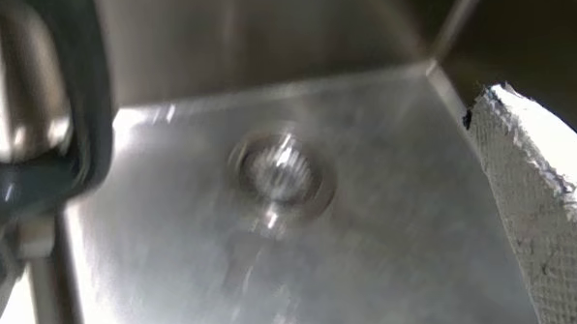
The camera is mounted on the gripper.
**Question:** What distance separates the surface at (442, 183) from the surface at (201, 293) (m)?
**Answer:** The distance is about 0.296 m.

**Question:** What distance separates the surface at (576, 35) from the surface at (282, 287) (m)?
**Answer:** The distance is about 0.357 m.

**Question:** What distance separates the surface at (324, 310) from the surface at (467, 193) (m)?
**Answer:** The distance is about 0.217 m.

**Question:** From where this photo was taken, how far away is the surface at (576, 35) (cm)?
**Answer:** Close to 62.3 cm.

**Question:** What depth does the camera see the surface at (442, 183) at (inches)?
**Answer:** I'd estimate 28.4 in.

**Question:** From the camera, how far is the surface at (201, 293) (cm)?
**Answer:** The depth is 58.8 cm.

